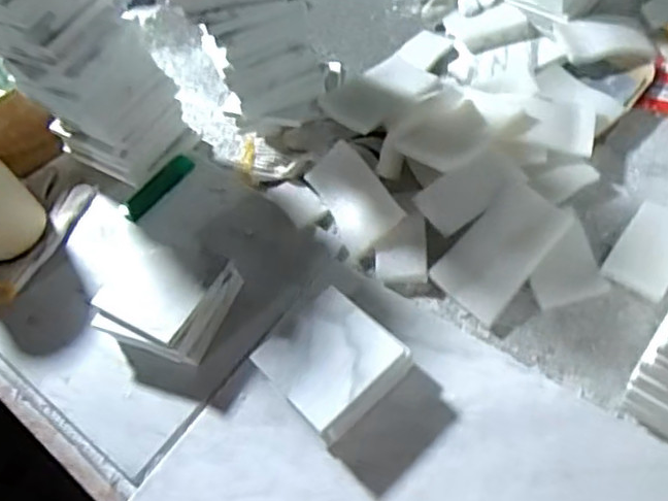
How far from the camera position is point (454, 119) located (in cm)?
73.5

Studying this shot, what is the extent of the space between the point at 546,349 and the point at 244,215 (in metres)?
0.36

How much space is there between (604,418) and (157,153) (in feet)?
1.82

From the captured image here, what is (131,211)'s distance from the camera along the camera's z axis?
80.1 centimetres

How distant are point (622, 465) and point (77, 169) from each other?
2.185ft

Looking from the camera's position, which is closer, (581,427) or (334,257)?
(581,427)

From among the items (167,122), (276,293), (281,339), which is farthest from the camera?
(167,122)

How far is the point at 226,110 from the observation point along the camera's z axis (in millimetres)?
801

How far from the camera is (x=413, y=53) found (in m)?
0.84

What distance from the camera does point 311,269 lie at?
715 mm

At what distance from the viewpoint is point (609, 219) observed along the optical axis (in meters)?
0.68

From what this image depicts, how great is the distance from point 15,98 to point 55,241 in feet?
0.53

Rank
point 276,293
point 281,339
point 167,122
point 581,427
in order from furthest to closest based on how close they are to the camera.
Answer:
1. point 167,122
2. point 276,293
3. point 281,339
4. point 581,427

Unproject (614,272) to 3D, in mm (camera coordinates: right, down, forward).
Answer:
(284, 22, 648)

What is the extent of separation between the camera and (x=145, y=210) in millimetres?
800

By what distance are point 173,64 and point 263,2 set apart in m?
0.32

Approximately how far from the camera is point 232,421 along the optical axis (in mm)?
638

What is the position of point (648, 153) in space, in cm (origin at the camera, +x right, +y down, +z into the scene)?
(35.6, -11.0, 71.8)

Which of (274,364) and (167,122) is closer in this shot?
(274,364)

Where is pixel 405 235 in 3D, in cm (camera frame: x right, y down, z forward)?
(7.8, -1.6, 70.0)

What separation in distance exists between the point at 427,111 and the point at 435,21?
199mm

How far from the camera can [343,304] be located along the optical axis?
24.50 inches
